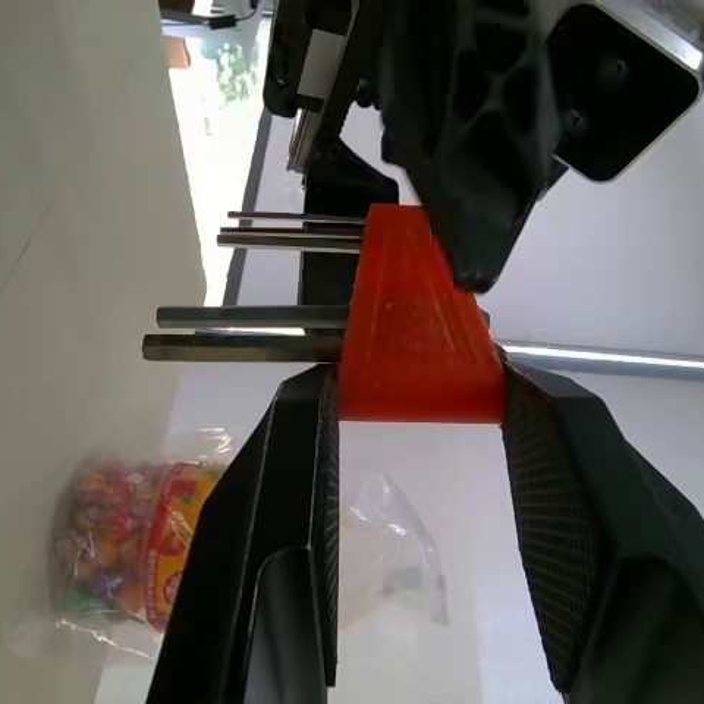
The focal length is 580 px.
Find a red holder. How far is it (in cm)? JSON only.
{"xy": [412, 321], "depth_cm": 10.1}
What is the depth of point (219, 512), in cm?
6.6
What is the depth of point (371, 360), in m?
0.10
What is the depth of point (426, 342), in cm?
9.8
